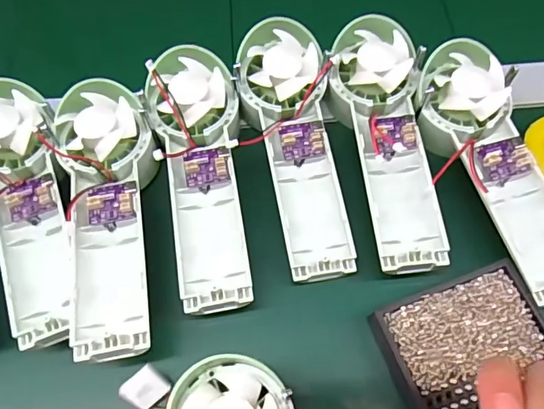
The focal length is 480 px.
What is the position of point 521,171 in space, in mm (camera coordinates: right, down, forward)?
(160, -21, 307)

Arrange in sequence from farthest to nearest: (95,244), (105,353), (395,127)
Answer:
(395,127)
(95,244)
(105,353)

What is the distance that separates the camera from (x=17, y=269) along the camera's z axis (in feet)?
0.95

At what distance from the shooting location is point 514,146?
31.1 cm

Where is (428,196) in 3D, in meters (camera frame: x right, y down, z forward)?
(0.099, -0.005, 0.302)

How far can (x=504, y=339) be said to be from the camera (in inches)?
10.68

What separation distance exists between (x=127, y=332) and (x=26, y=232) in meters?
0.10

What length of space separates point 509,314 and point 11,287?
11.48 inches

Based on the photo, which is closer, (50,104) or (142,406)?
(142,406)

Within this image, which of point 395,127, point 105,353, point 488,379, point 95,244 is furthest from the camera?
point 395,127

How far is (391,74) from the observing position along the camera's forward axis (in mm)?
326

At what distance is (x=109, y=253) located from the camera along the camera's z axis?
0.971 feet

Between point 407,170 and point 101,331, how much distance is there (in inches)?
8.41

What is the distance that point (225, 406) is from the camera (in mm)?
235

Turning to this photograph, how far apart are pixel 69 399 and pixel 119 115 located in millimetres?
177

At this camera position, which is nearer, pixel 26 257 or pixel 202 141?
pixel 26 257

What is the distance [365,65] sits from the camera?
12.76 inches

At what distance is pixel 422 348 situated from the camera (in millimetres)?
269

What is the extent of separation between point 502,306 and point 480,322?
1.6cm

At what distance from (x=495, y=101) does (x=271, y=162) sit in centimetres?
15.2

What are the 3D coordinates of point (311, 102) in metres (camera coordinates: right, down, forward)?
(0.028, -0.072, 0.337)

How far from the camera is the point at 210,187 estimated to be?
12.44 inches

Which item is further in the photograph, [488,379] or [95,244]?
[95,244]
